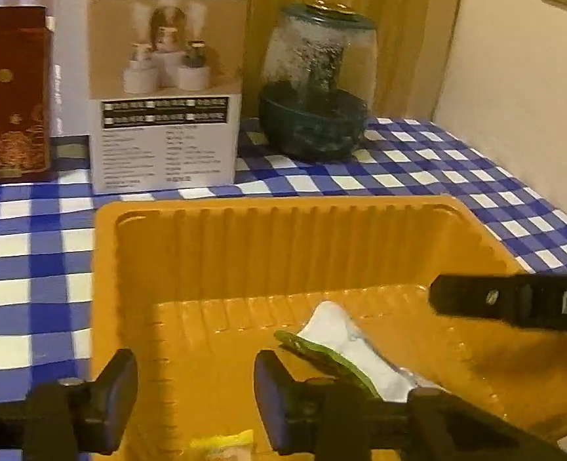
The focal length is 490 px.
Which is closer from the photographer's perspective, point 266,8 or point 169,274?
point 169,274

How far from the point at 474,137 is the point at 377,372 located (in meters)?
0.529

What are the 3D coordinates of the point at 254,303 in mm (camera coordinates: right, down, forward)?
(-20, 50, 335)

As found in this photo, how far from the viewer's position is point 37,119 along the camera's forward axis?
38.2 cm

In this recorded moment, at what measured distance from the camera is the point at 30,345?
0.850 feet

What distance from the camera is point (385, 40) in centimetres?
63.6

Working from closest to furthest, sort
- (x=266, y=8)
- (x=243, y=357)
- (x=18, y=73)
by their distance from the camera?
(x=243, y=357), (x=18, y=73), (x=266, y=8)

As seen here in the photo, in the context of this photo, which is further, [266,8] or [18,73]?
[266,8]

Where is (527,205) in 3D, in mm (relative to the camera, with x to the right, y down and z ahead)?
(310, -32, 559)

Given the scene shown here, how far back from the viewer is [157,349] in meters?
0.283

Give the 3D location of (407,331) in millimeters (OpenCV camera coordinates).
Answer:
(90, 71, 337)

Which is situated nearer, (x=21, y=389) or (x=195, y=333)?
(x=21, y=389)

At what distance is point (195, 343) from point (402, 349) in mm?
140

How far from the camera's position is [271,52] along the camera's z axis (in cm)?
49.7

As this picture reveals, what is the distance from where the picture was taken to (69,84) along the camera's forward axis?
47.6 centimetres

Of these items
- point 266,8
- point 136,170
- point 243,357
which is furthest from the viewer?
point 266,8

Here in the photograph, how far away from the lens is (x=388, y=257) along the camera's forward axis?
14.37 inches

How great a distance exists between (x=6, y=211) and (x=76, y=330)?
0.520ft

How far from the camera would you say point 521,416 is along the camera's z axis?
0.888ft

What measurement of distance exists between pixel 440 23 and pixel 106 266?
0.625 metres

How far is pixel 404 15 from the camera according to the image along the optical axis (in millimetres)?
626

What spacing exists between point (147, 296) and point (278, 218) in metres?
0.100

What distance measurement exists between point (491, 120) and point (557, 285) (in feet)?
1.908
